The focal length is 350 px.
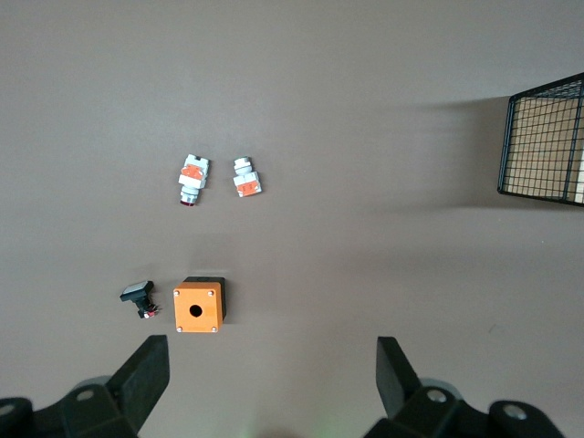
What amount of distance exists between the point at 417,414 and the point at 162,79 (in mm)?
624

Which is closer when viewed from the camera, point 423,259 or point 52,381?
point 423,259

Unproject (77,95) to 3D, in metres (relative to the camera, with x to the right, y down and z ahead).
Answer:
(-0.370, -0.217, 0.596)

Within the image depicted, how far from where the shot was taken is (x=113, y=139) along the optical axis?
60.7cm

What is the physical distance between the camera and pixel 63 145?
612 mm

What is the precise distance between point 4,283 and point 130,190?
313mm

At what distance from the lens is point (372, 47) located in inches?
22.19

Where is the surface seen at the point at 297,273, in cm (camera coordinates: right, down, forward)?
(0.5, 9.0, 63.7)

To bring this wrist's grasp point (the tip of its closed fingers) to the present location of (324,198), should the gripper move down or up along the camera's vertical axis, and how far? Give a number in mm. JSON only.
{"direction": "up", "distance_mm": 104}

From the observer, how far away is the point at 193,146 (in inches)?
23.77

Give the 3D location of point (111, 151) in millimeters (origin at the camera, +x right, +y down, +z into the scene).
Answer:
(-318, -125, 611)

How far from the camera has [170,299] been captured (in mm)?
657

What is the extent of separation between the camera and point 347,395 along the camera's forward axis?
677mm

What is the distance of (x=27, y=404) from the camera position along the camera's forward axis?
0.10m

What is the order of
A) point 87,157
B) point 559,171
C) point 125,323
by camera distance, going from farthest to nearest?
point 125,323 > point 87,157 > point 559,171

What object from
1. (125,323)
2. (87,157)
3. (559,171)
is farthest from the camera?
(125,323)

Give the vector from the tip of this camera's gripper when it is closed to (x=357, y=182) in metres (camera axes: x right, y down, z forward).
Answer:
(0.117, -0.130, 0.439)

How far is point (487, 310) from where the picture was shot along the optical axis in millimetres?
634

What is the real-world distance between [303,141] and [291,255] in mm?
199

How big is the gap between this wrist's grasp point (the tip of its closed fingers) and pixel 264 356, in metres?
0.54

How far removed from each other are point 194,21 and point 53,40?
0.24 m

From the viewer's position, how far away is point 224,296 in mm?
648

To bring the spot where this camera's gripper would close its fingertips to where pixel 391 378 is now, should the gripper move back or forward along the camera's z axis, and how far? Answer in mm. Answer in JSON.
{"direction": "back", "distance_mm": 37}

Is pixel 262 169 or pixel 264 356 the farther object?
pixel 264 356

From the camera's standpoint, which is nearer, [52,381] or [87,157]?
[87,157]

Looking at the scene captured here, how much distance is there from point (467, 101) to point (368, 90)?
16.3 cm

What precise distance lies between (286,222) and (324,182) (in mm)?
95
